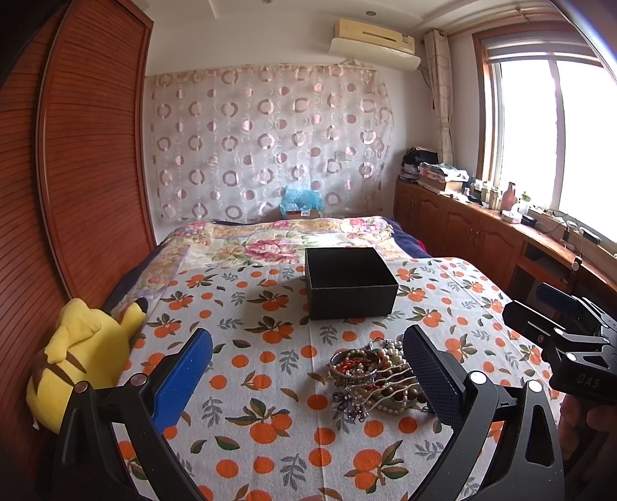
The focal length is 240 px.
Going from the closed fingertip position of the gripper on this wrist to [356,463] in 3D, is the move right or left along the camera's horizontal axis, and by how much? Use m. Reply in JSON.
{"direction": "right", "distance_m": 0.045}

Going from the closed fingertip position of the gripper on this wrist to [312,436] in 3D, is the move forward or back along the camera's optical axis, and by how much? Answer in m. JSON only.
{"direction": "forward", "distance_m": 0.054}

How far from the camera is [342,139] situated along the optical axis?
1.952m

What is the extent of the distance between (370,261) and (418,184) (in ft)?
6.180

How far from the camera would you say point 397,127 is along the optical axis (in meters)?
1.954

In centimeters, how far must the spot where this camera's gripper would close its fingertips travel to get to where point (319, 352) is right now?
17.5

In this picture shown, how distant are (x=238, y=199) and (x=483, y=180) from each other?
2.197 m

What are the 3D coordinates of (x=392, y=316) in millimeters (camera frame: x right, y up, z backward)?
(130, -84, -344)

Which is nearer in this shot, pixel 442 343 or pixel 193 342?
pixel 193 342

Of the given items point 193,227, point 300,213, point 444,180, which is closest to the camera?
point 193,227

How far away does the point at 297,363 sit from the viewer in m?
0.270

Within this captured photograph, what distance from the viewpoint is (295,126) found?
1.851 m

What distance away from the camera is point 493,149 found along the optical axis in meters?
1.390

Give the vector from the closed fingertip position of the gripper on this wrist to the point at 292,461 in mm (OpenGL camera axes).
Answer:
(-14, -148, -29)

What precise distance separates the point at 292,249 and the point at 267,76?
1.616 m

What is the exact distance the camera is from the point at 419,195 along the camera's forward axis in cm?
188.0

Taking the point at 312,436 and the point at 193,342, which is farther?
the point at 312,436

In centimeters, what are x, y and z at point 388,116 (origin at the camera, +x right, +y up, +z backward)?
(78.0, 140.9, -187.8)

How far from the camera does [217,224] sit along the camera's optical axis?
1.460m

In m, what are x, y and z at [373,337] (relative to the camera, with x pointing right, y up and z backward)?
(0.090, -0.103, -0.308)

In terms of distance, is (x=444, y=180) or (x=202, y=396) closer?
(x=202, y=396)

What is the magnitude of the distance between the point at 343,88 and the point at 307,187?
103.6 cm

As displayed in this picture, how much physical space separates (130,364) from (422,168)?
85.25 inches

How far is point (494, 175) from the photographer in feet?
4.898

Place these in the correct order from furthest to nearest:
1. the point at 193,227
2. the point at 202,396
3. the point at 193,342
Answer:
the point at 193,227
the point at 202,396
the point at 193,342

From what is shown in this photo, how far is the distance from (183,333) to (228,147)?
1.957 meters

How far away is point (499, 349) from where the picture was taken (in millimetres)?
258
